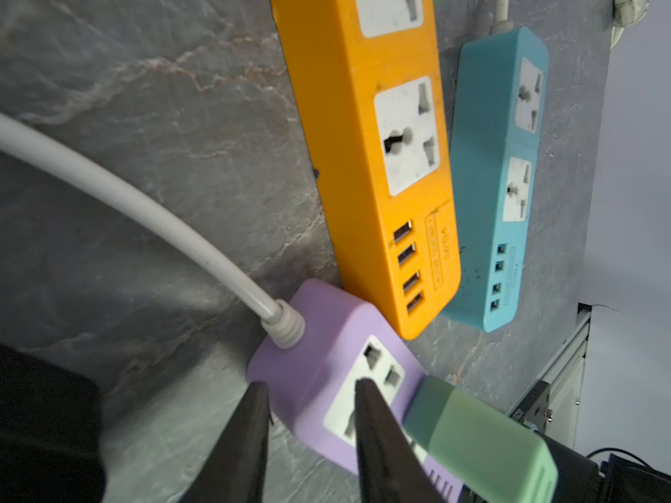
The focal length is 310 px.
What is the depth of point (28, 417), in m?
0.06
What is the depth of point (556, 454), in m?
0.28
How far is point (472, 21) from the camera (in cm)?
18.7
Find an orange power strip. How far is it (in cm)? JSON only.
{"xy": [354, 18], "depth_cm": 9.2}
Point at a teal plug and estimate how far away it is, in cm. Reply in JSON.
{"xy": [494, 454], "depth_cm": 11.0}
